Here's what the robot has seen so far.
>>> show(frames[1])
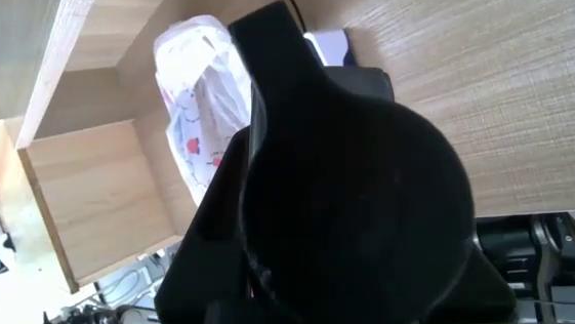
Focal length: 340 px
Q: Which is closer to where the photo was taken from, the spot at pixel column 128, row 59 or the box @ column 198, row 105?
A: the box @ column 198, row 105
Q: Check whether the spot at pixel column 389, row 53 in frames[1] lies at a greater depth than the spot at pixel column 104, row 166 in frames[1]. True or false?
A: false
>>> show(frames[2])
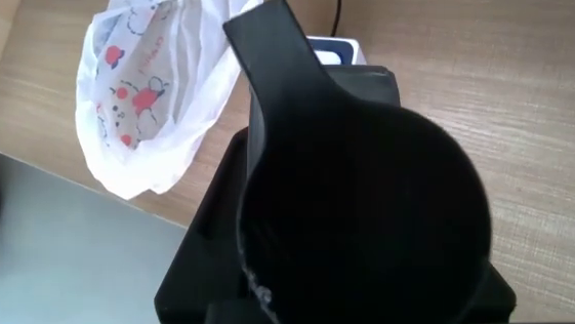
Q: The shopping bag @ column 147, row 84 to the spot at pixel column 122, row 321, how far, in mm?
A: approx. 1159 mm
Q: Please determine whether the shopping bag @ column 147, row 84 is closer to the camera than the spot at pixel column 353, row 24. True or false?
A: false
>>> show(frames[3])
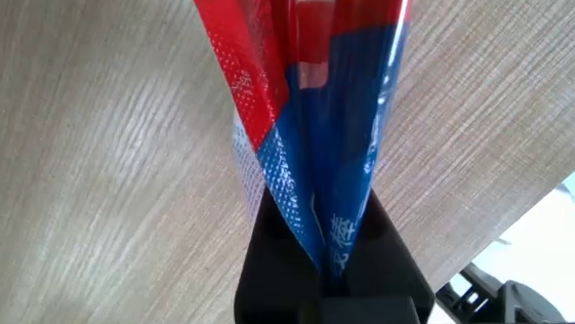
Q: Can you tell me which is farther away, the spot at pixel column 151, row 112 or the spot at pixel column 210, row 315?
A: the spot at pixel column 210, row 315
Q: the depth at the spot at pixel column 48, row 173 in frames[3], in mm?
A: approx. 220 mm
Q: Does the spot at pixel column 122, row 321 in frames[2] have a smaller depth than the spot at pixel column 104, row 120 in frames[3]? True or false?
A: false
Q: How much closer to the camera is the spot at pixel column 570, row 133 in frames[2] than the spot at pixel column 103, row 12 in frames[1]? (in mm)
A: 253 mm
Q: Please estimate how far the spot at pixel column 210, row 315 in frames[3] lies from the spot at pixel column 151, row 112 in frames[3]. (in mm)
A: approx. 166 mm
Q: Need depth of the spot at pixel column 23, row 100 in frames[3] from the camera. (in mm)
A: approx. 201 mm
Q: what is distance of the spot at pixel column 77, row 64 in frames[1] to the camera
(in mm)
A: approx. 745 mm
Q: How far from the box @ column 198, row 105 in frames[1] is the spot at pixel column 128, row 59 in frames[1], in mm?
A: approx. 311 mm
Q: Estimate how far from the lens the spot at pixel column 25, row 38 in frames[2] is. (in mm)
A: approx. 597 mm
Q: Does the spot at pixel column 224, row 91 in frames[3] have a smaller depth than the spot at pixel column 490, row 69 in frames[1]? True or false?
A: true
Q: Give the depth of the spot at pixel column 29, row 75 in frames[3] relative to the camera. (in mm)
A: approx. 194 mm
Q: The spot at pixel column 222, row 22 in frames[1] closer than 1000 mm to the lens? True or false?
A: true
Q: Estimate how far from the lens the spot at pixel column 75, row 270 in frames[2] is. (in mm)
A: approx. 1381 mm
